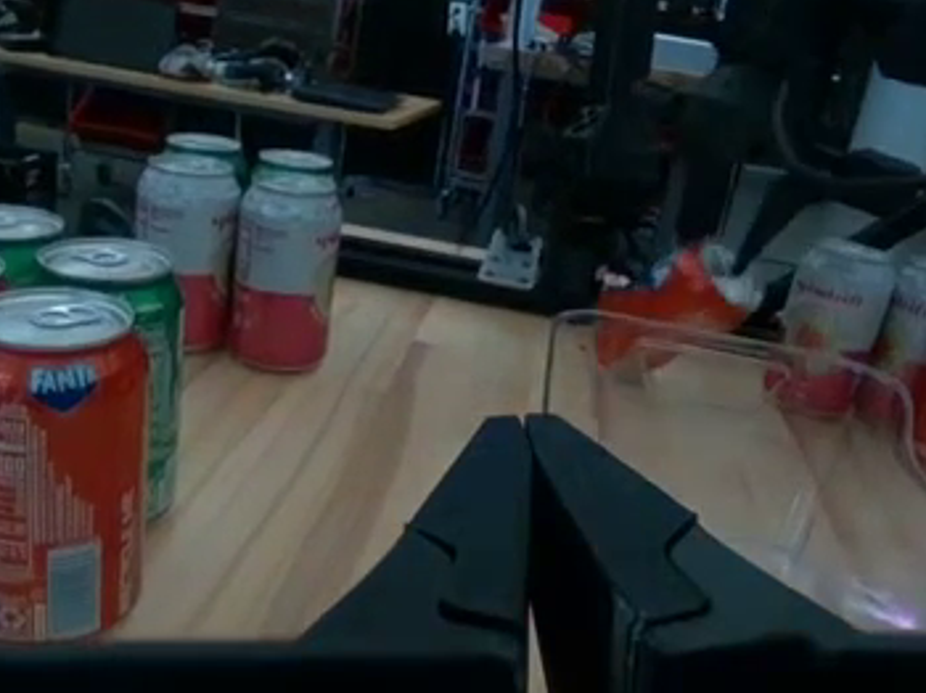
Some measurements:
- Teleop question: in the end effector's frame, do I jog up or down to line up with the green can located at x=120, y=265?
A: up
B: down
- B: down
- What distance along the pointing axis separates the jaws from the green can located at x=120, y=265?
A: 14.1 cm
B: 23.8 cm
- B: 23.8 cm
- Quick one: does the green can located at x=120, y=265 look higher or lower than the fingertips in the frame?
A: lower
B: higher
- B: higher
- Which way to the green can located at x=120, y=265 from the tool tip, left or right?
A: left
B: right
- A: left
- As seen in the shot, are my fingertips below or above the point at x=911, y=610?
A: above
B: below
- A: above
